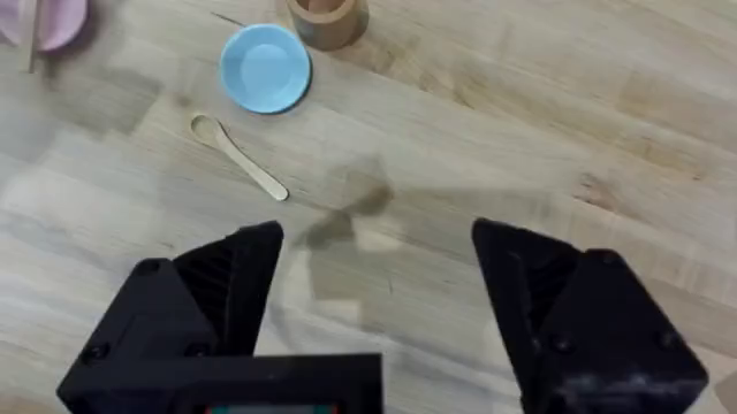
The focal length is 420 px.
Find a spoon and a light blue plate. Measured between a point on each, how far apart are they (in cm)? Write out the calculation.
Spoon: at (205, 127), depth ≈ 38.1 cm
Light blue plate: at (265, 59), depth ≈ 38.1 cm
Offset in the image plane ≈ 8.2 cm
Depth offset = 38.1 − 38.1 = 0.0 cm
Total distance = √(offset in the image plane² + depth offset²) = √(8.2² + 0.0²) = 8.2 cm
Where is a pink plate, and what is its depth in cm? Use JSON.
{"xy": [54, 33], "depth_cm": 37.1}
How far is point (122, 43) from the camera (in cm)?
37.9
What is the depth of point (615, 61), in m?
0.397
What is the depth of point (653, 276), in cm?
39.7
